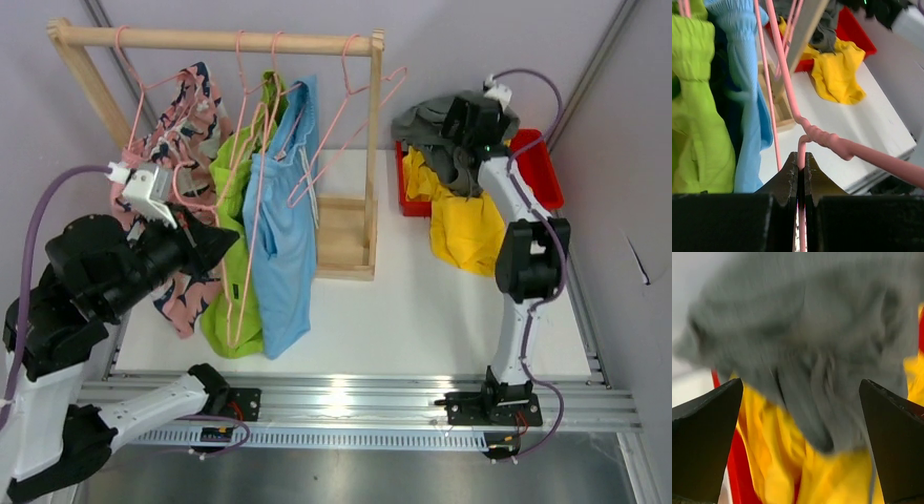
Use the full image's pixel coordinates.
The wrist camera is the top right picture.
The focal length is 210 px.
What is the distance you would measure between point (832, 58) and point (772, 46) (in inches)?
9.36

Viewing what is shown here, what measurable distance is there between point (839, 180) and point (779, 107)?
0.990 ft

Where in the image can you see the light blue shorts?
(748, 94)

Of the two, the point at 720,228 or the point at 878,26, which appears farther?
the point at 878,26

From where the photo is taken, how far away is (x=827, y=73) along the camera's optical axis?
74.2 cm

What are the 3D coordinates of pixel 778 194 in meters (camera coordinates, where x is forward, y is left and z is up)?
(0.071, 0.007, -0.023)

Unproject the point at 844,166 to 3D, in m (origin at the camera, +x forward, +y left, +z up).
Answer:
(0.672, -0.154, -0.132)

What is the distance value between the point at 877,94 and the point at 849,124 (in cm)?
24.3

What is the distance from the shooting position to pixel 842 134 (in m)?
0.725

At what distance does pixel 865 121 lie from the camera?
0.788 meters

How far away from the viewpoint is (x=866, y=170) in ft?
2.273

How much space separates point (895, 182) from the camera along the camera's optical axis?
2.163ft

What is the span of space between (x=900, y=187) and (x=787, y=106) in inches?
17.32

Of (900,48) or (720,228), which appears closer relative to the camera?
(720,228)

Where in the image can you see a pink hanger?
(882, 160)

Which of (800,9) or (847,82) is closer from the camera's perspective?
(800,9)

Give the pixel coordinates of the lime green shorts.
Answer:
(687,105)

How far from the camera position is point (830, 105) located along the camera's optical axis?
2.500 feet

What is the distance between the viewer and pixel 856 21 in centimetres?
94.6

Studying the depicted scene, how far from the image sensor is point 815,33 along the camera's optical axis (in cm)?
78.9
